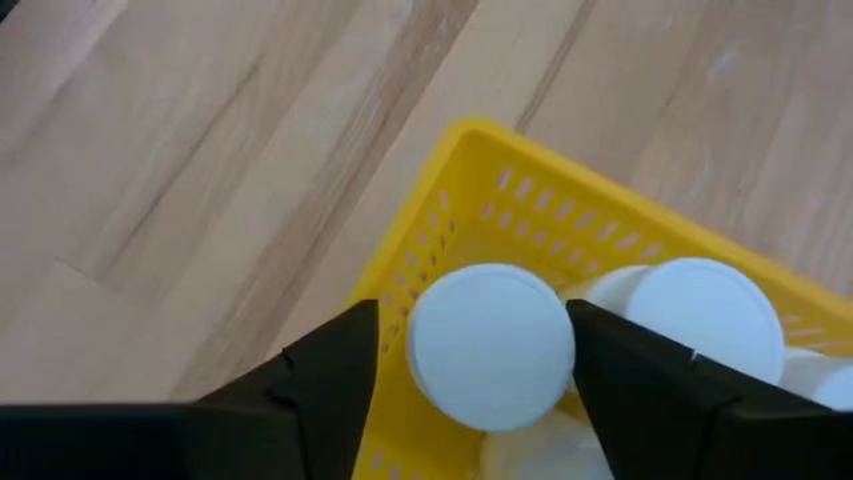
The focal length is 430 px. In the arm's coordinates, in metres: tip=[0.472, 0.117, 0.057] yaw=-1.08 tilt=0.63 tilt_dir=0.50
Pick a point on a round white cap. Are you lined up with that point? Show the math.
Round white cap: at (489, 340)
Where the gripper would land, going straight down: (470, 315)
Gap right in the picture ~ 0.002 m
Gap up in the picture ~ -0.007 m
Picture right, in the arm's axes = (cos(yaw), sin(yaw)) = (cos(-1.08), sin(-1.08)) = (0.471, -0.882)
Picture up, in the arm's axes = (-sin(yaw), cos(yaw)) = (0.882, 0.471)
Move = gap right * picture right + gap up * picture up = 0.002 * (0.471, -0.882) + (-0.007) * (0.882, 0.471) = (-0.005, -0.005) m
Target = tip + move = (0.472, 0.117) + (-0.005, -0.005) = (0.467, 0.112) m
Length of the move = sqrt((-0.005)**2 + (-0.005)**2) = 0.007 m
Lined up (within 0.02 m)? 0.007 < 0.02, so yes
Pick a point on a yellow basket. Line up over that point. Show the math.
Yellow basket: at (508, 206)
Where the gripper would land, going straight down: (470, 315)
Gap right in the picture ~ 0.016 m
Gap up in the picture ~ 0.041 m
Picture right, in the arm's axes = (cos(yaw), sin(yaw)) = (cos(-1.08), sin(-1.08)) = (0.471, -0.882)
Picture up, in the arm's axes = (-sin(yaw), cos(yaw)) = (0.882, 0.471)
Move = gap right * picture right + gap up * picture up = 0.016 * (0.471, -0.882) + 0.041 * (0.882, 0.471) = (0.044, 0.005) m
Target = tip + move = (0.472, 0.117) + (0.044, 0.005) = (0.516, 0.122) m
Length of the move = sqrt(0.044**2 + 0.005**2) = 0.044 m
Already lined up (within 0.02 m)? 0.044 >= 0.02, so no
